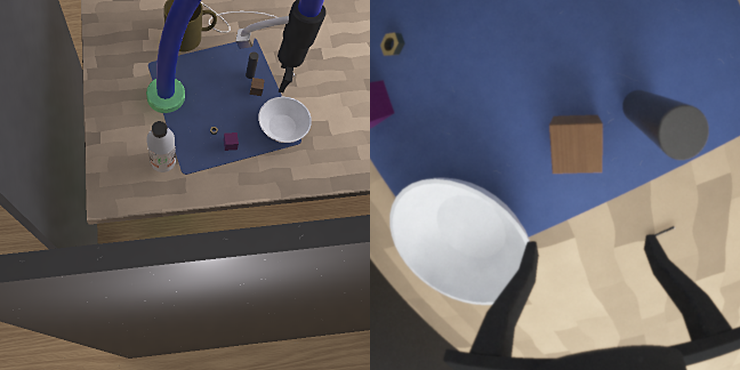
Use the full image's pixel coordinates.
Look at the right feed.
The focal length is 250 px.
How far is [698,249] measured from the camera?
19.7 cm

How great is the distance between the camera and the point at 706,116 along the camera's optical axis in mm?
145

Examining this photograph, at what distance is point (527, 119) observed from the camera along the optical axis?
157 mm

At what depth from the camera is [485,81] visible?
0.484 ft

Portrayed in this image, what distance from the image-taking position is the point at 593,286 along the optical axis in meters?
0.223

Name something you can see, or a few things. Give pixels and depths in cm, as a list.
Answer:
- block [576, 144]: 13.3 cm
- bowl [457, 238]: 20.0 cm
- bolt [664, 230]: 18.6 cm
- cylinder [668, 123]: 8.1 cm
- nut [388, 43]: 13.3 cm

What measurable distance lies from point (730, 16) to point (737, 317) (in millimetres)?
367

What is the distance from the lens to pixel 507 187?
18.0cm

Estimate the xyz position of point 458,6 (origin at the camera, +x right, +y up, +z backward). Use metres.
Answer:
(-0.066, 0.116, -0.126)

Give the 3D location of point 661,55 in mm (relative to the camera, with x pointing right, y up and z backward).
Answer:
(65, 83, -131)

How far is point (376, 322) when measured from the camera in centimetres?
37.4

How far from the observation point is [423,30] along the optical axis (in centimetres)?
13.3

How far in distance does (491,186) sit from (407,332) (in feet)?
1.728
